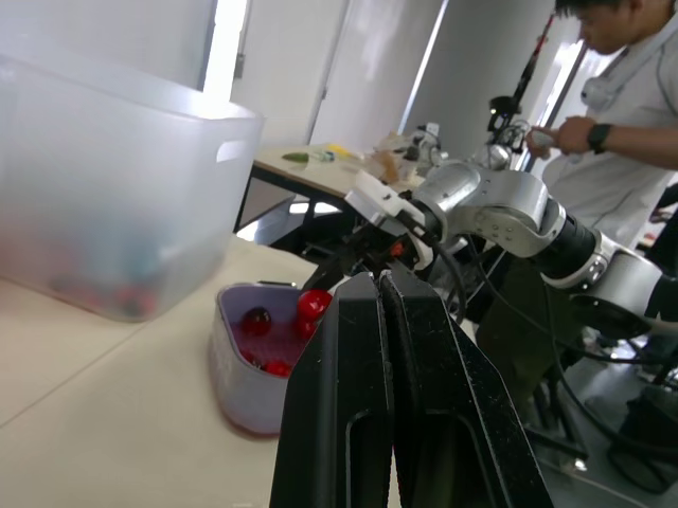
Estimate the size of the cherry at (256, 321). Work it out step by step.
Actual size: about 2.9 cm
Endpoints: (256, 307), (256, 336)
Size in pixels = 336 - 307 = 29 px
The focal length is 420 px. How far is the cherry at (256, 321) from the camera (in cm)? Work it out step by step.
Distance from the camera = focal length * actual size / size in pixels = 420 * 2.9 / 29 = 42.0 cm
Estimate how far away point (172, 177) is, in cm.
38.7
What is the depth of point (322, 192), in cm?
129.7
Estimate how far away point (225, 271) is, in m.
0.60
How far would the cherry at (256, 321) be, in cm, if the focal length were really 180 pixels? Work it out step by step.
Distance from the camera = focal length * actual size / size in pixels = 180 * 2.9 / 29 = 18.0 cm
